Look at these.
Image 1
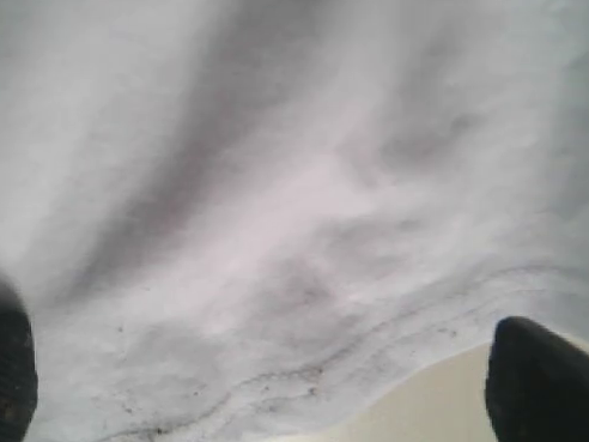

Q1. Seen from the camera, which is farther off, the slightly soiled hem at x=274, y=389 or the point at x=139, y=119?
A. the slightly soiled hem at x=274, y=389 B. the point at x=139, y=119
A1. A

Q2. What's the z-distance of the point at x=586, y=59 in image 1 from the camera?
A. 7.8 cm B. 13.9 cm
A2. B

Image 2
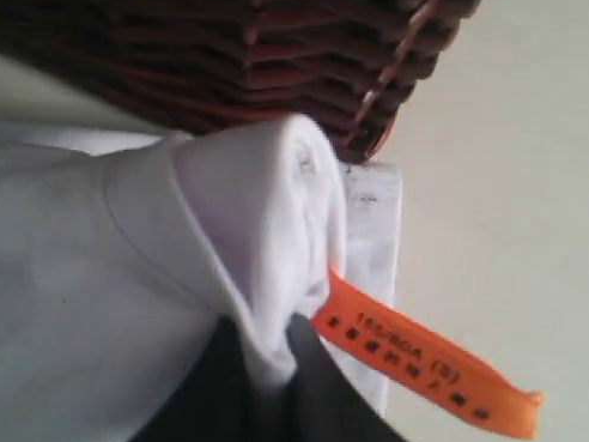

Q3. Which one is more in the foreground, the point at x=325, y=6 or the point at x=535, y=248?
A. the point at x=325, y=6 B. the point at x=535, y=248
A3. A

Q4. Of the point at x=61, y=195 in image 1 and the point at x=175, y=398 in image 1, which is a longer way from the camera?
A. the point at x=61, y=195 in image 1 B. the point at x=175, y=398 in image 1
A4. B

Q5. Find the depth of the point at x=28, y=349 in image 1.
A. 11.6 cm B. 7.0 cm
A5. A

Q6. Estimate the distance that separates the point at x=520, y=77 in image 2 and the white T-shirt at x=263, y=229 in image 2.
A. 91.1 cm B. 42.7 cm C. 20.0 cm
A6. C

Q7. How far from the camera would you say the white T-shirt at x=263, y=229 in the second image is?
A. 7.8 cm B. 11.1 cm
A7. B

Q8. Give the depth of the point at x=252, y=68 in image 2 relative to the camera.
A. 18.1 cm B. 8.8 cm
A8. A

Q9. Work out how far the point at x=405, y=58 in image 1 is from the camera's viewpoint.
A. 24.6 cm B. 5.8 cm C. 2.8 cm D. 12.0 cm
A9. D

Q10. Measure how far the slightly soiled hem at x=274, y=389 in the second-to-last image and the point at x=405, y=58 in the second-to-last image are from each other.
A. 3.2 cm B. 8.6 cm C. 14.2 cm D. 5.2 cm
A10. B

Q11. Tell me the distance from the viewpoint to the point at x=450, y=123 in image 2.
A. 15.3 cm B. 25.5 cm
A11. B

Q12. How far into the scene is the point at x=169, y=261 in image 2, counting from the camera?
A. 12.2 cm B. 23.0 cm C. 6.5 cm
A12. A

